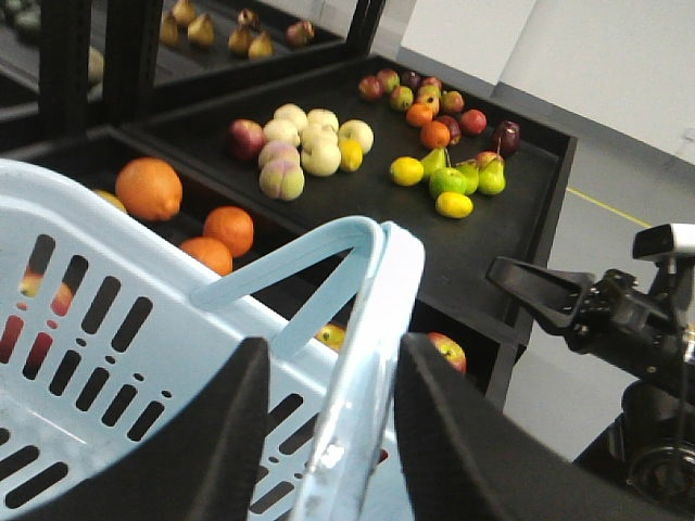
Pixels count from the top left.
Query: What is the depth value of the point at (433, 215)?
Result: Somewhere near 44.1 in.
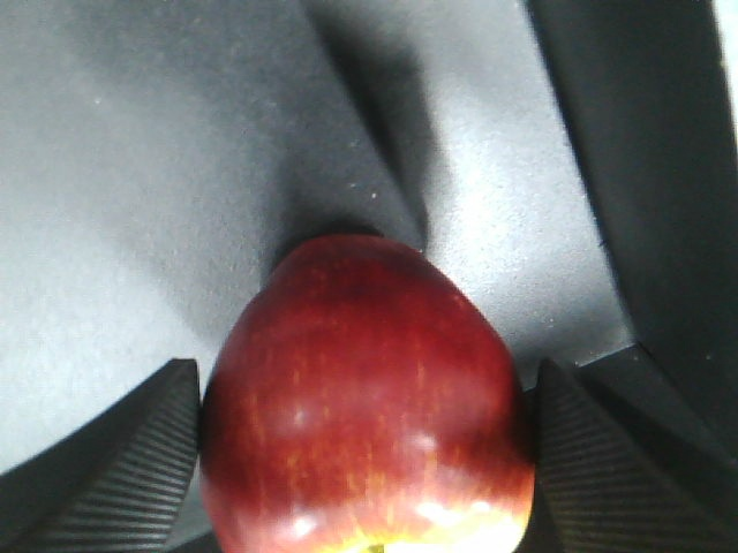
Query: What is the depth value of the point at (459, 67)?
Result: Somewhere near 5.3 in.
